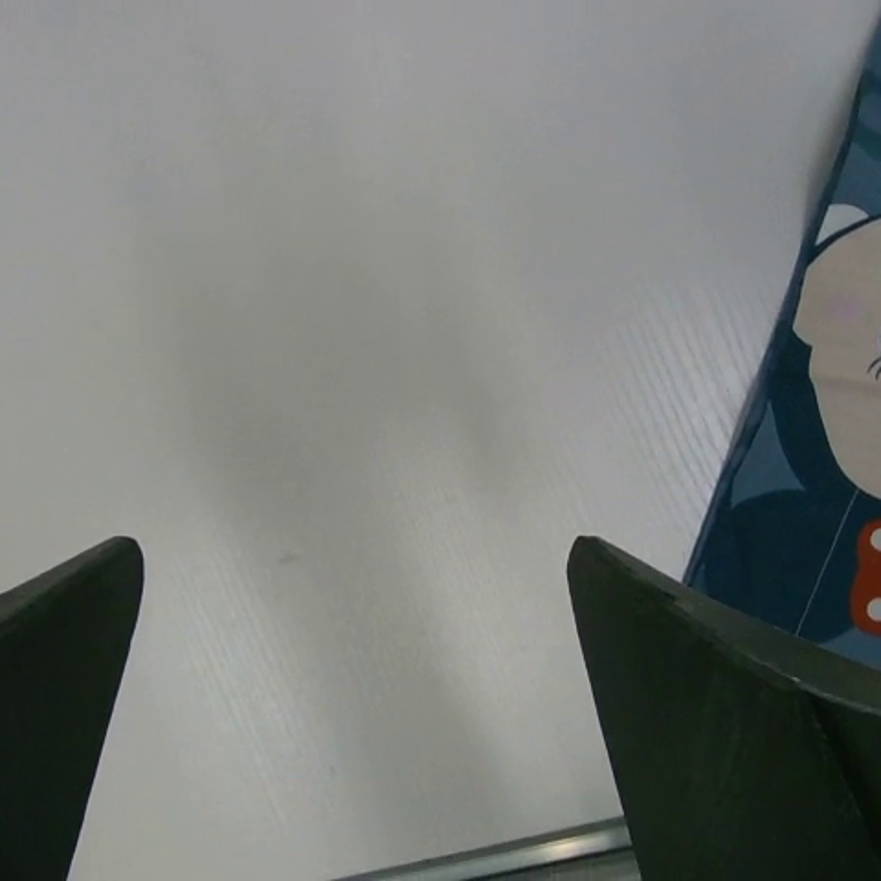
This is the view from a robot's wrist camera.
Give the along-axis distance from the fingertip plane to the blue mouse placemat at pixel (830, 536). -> About 0.086 m, forward only.
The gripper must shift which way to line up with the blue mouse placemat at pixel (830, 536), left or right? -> I'm going with right.
